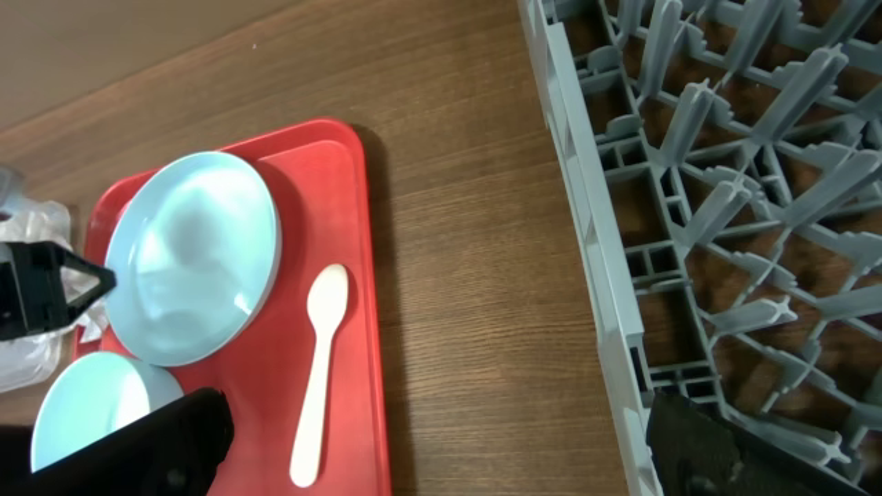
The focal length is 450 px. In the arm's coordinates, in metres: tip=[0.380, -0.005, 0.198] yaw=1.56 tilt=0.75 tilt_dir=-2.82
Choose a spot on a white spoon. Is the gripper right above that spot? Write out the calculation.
White spoon: at (328, 291)
Spot straight below the gripper: (527, 384)
Error right in the picture ≈ -0.144 m
Error up in the picture ≈ 0.064 m
Picture right, in the arm's axes = (cos(yaw), sin(yaw)) = (cos(1.56), sin(1.56)) = (0.011, 1.000)
Picture up, in the arm's axes = (-sin(yaw), cos(yaw)) = (-1.000, 0.011)
Move = error right × picture right + error up × picture up = -0.144 × (0.011, 1.000) + 0.064 × (-1.000, 0.011) = (-0.066, -0.143) m
New position = tip + move = (0.380, -0.005) + (-0.066, -0.143) = (0.314, -0.148) m
Distance to move = √((-0.066)² + (-0.143)²) = 0.157 m
Lined up (within 0.02 m)? 0.157 ≥ 0.02, so no
